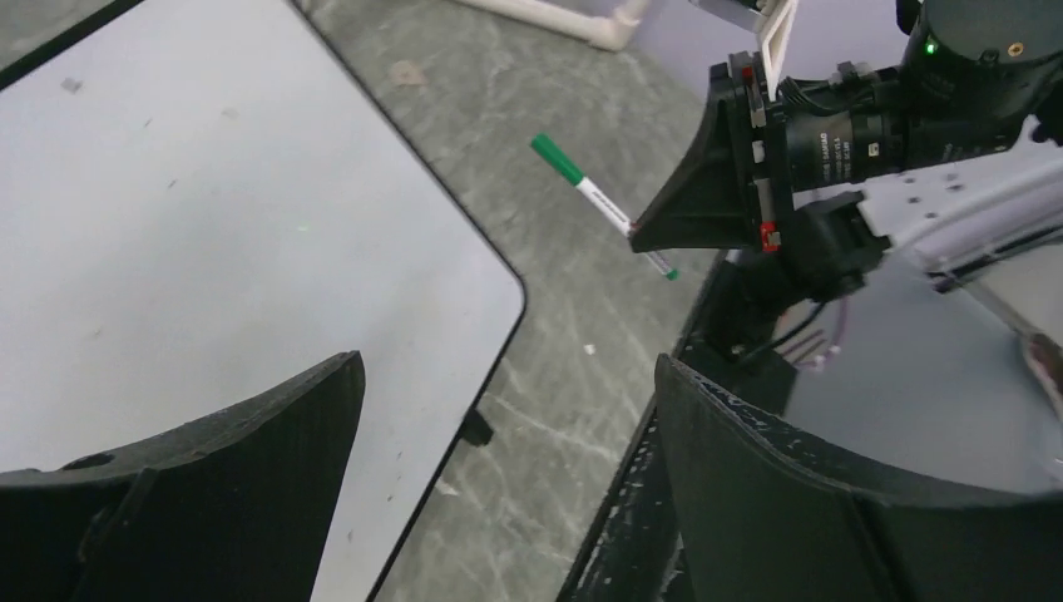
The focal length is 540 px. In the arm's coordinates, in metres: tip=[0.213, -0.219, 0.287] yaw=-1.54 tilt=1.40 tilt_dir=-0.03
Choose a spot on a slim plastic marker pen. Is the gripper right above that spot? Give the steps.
Slim plastic marker pen: pixel (614, 212)
Where the gripper would land: (389, 495)
Error right in the image ≈ 0.115 m
Error up in the image ≈ 0.179 m
Image right, in the arm's axes = (cos(yaw), sin(yaw)) = (cos(-1.54), sin(-1.54)) = (0.031, -1.000)
Image up, in the arm's axes = (-sin(yaw), cos(yaw)) = (1.000, 0.031)
Move = error right × image right + error up × image up = 0.115 × (0.031, -1.000) + 0.179 × (1.000, 0.031) = (0.183, -0.109) m
Target = tip + move = (0.213, -0.219) + (0.183, -0.109) = (0.396, -0.328) m
Length of the move = √(0.183² + (-0.109)²) = 0.213 m
Lined up (within 0.02 m)? 0.213 ≥ 0.02, so no
